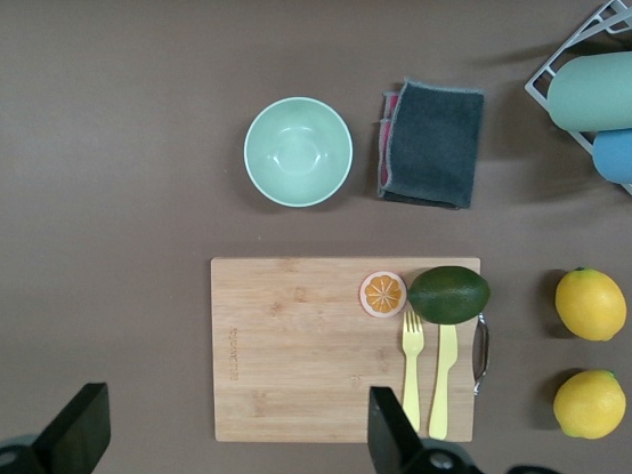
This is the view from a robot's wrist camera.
How far should you strafe to line up with the orange slice at pixel (x=385, y=288)?
Answer: 151 mm to the right
What's the distance from my viewpoint to the orange slice at pixel (x=385, y=288)?
Answer: 534 mm
What advance is still needed to bring the fingertips level with the wooden cutting board at pixel (x=300, y=353)?
Answer: 373 mm
Sideways move to line up with the wooden cutting board at pixel (x=300, y=353), please.
Answer: 50 mm to the right
